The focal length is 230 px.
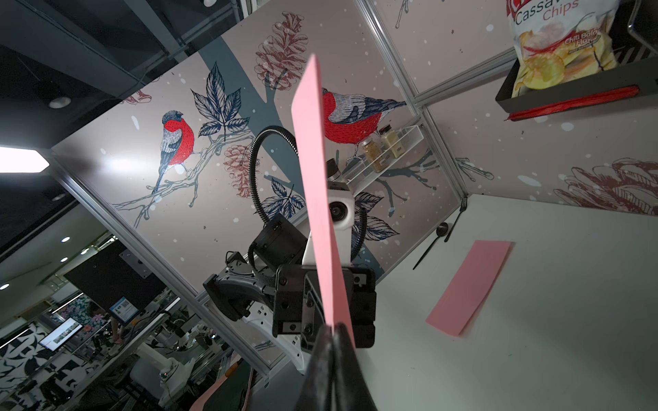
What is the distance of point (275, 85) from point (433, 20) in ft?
1.64

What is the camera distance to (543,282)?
51.9 cm

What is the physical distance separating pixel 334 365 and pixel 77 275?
99.1 centimetres

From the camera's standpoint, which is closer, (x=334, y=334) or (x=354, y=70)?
(x=334, y=334)

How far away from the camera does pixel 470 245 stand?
0.73 m

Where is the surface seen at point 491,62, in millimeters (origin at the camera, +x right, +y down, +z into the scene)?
(393, -319, 561)

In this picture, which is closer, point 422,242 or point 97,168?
point 97,168

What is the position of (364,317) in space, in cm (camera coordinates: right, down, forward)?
(3.3, 10.4, 22.5)

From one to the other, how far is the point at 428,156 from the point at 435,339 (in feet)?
2.08

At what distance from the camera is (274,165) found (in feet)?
2.62

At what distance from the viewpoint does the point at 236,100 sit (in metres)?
0.74

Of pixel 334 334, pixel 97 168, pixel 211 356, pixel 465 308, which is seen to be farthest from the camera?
pixel 211 356

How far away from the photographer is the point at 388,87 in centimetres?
86.2

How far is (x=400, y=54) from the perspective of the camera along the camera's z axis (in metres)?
0.82

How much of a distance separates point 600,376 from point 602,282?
18.0cm

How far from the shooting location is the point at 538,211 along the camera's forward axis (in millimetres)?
674

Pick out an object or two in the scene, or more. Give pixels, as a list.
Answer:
- paper (315, 160)

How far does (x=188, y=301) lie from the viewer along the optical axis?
742 millimetres
